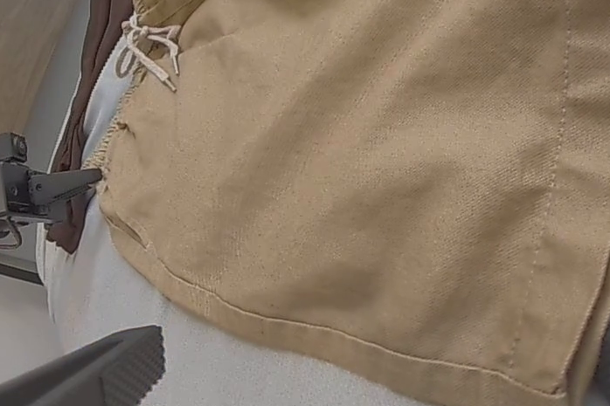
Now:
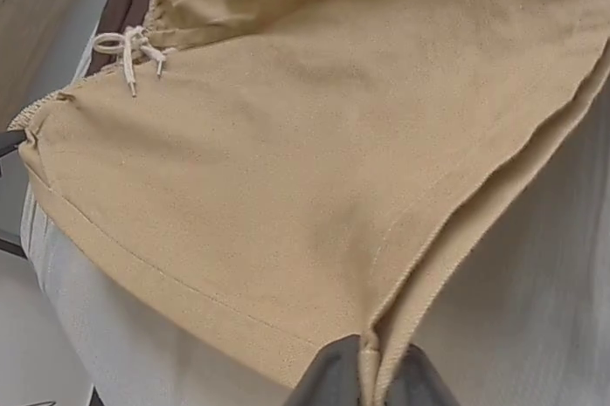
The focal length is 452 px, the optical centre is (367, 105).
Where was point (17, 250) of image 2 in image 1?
[32, 277]
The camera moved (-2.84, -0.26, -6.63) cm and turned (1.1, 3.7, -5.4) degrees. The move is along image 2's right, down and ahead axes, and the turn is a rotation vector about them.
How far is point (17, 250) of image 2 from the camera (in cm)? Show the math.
Same point in image 1: (32, 277)
Lens distortion: too large to triangulate
Depth by eye ≈ 81.4 cm
